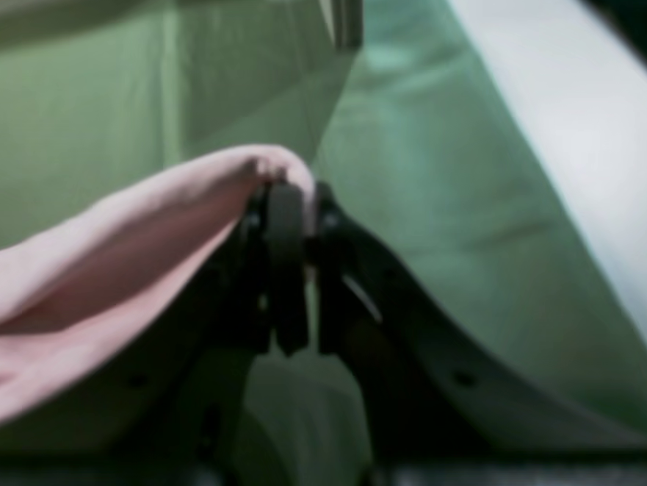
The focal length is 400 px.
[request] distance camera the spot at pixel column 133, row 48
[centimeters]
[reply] 40.9 cm
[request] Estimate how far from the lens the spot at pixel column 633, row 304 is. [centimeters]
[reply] 26.1 cm
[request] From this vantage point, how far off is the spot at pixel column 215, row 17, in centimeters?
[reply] 41.7 cm
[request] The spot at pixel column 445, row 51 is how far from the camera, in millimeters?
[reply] 357 mm
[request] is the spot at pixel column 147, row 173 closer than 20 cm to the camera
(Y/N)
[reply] N
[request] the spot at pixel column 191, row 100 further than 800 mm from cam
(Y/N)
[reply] N
